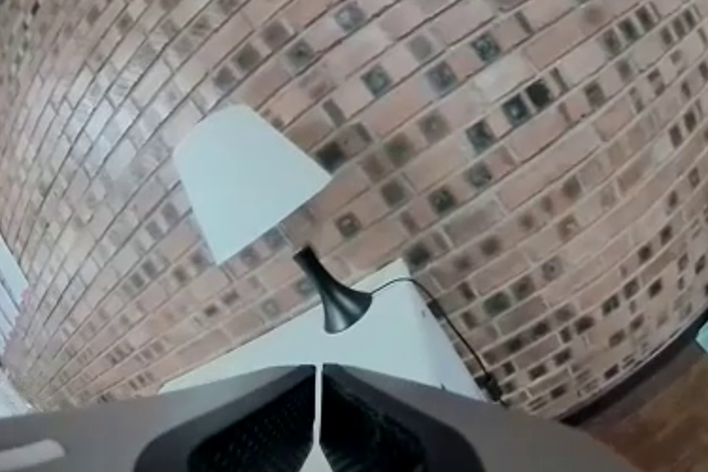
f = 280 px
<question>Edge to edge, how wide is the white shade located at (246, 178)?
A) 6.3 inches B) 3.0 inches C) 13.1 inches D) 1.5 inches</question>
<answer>A</answer>
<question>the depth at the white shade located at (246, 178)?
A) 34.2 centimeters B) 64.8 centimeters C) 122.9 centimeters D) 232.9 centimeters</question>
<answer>A</answer>
